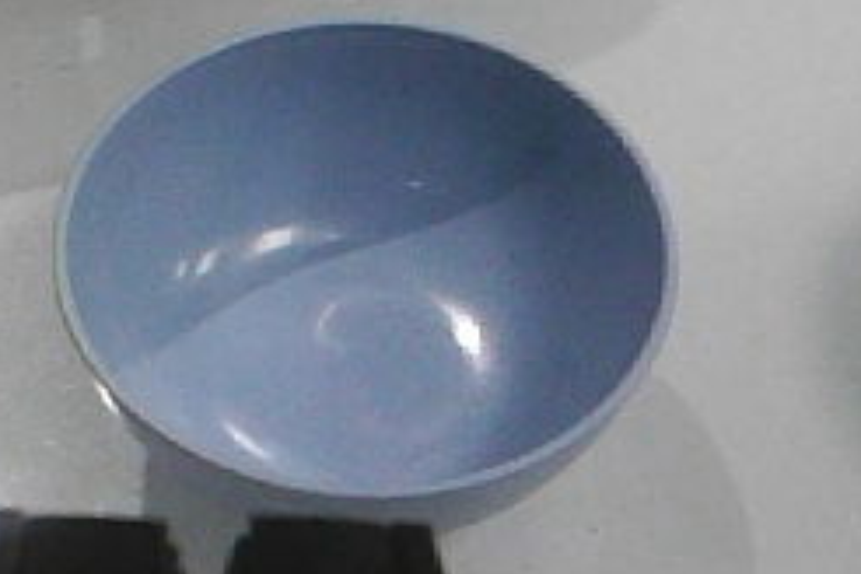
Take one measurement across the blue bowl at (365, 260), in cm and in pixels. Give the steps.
True size ≈ 13.3 cm
Edge pixels: (57, 264), (670, 264)
Apparent size = 670 − 57 = 613 px
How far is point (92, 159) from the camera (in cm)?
39.5
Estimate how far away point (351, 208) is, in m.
0.433
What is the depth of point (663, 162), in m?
0.459
